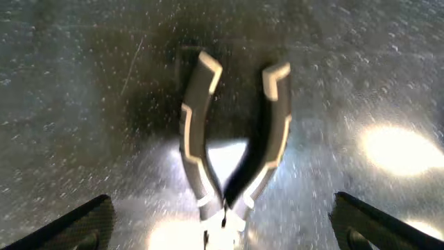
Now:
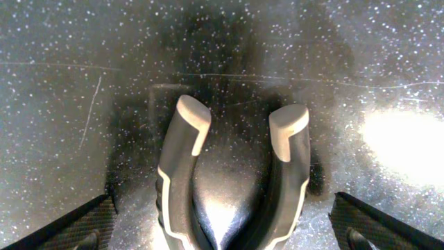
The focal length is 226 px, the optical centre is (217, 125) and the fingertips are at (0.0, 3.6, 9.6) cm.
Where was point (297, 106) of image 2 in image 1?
[282, 62]
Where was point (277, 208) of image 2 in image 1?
[269, 138]
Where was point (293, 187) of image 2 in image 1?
[280, 120]
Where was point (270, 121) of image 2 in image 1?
[263, 73]
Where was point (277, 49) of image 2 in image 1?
[268, 23]
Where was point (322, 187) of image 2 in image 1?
[302, 132]
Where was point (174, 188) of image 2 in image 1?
[195, 118]
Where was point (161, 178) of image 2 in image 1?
[185, 111]
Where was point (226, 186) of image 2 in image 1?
[229, 128]
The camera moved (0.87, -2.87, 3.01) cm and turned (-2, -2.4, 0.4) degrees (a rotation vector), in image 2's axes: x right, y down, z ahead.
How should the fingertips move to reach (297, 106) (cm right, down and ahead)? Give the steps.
Match in image 1: (282, 62)
Lens distortion: small
Corrected for the turn = (282, 62) rotated by (2, 2.4, -0.4) degrees = (293, 52)
Parallax in y = 52 - 106 = -54 px
Pixels from centre = 52 - 125 = -73 px
Depth = (focal length * move down - pixels from centre * move ahead) / parallax = (226 * (-2.87) - (-73) * 3.01) / (-54) = (-648.62 - (-219.73)) / (-54) = -428.89 / (-54) = 7.9 cm
Right of the camera = (x - centre x) * depth / focal length = (297 - 217) * 7.9 / 226 = 2.8 cm
Down from the camera = (y - centre y) * depth / focal length = (106 - 125) * 7.9 / 226 = -0.7 cm
Offset = (right, down, depth) - fingertips = (2.8, -0.7, 7.9) - (0.0, 3.6, 9.6) = (2.8, -4.3, -1.7) cm
Between the fingers? no
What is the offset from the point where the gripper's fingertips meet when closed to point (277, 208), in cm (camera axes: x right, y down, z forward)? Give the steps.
Match in image 1: (269, 138)
Lens distortion: small
Corrected for the turn = (269, 138) rotated by (2, 2.4, -0.4) degrees = (279, 130)
Parallax in y = 130 - 208 = -78 px
Pixels from centre = 130 - 125 = 5 px
Depth = (focal length * move down - pixels from centre * move ahead) / parallax = (226 * (-2.87) - 5 * 3.01) / (-78) = (-648.62 - 15.05) / (-78) = -663.67 / (-78) = 8.5 cm
Right of the camera = (x - centre x) * depth / focal length = (277 - 217) * 8.5 / 226 = 2.3 cm
Down from the camera = (y - centre y) * depth / focal length = (208 - 125) * 8.5 / 226 = 3.1 cm
Offset = (right, down, depth) - fingertips = (2.3, 3.1, 8.5) - (0.0, 3.6, 9.6) = (2.3, -0.5, -1.1) cm
Between the fingers? maybe
